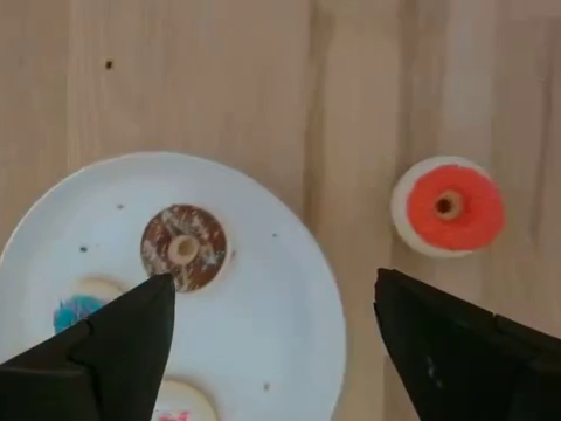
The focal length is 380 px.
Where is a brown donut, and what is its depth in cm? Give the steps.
Pixel: (184, 247)
Endpoints: (148, 225), (221, 267)
Apparent size = √((221 − 148)² + (267 − 225)²) = 84 px
Actual size ≈ 4.4 cm
Distance from the camera = focal length × actual size ÷ apparent size = 380 × 4.4 ÷ 84 = 19.9 cm
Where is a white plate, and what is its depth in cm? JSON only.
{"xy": [257, 350], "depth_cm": 20.8}
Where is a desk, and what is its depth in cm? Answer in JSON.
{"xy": [209, 81], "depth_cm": 21.0}
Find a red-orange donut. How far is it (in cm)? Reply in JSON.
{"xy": [449, 207], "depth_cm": 18.2}
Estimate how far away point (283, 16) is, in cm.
20.2
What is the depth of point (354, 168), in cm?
20.1
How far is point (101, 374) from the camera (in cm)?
6.1
